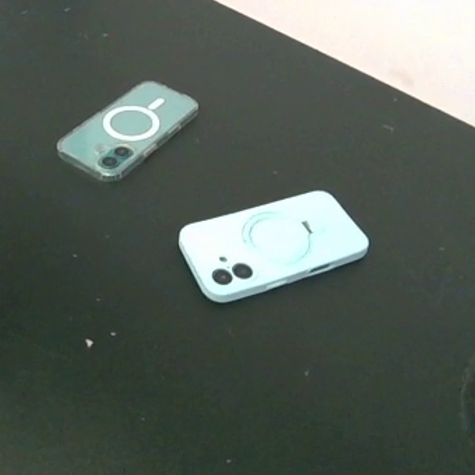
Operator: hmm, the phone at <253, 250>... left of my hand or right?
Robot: That's right.
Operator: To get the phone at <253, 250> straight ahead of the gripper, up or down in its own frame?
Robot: It's down in the gripper's frame.
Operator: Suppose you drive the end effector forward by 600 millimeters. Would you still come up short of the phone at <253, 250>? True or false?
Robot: False
